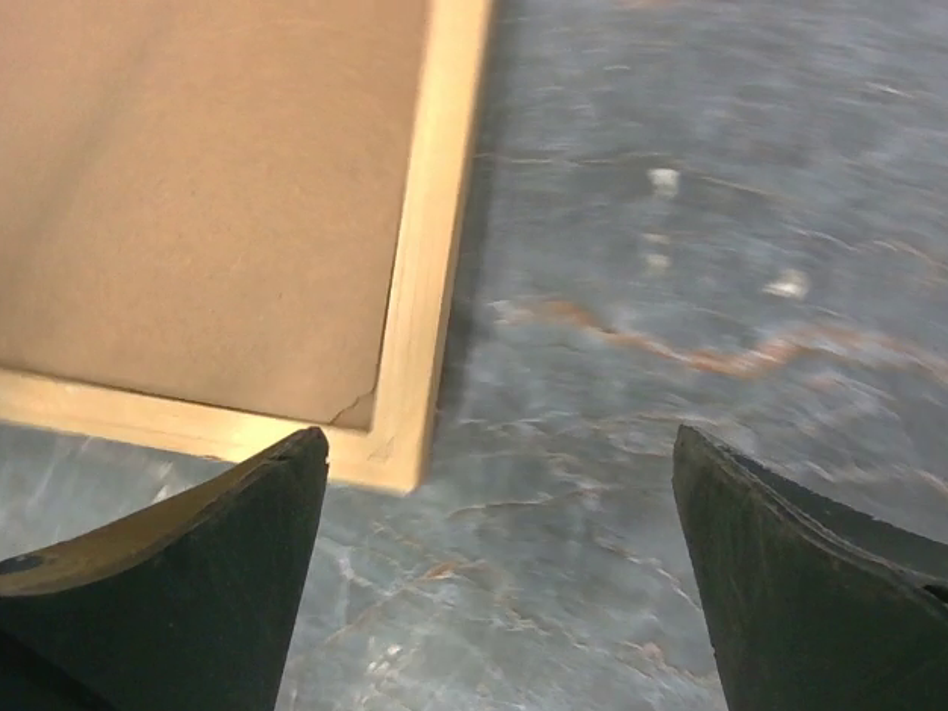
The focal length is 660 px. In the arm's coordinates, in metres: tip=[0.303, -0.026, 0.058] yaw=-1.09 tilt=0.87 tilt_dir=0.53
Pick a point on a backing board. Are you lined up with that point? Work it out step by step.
Backing board: at (164, 170)
Going straight down, the gripper lands at: (510, 419)
Gap right in the picture ≈ -0.108 m
Gap up in the picture ≈ 0.079 m
Picture right, in the arm's axes = (cos(yaw), sin(yaw)) = (cos(-1.09), sin(-1.09)) = (0.462, -0.887)
Picture up, in the arm's axes = (-sin(yaw), cos(yaw)) = (0.887, 0.462)
Move = gap right × picture right + gap up × picture up = -0.108 × (0.462, -0.887) + 0.079 × (0.887, 0.462) = (0.020, 0.132) m
Goal = tip + move = (0.303, -0.026) + (0.020, 0.132) = (0.323, 0.106) m
Length of the move = √(0.020² + 0.132²) = 0.134 m
Lined up (within 0.02 m)? 0.134 ≥ 0.02, so no
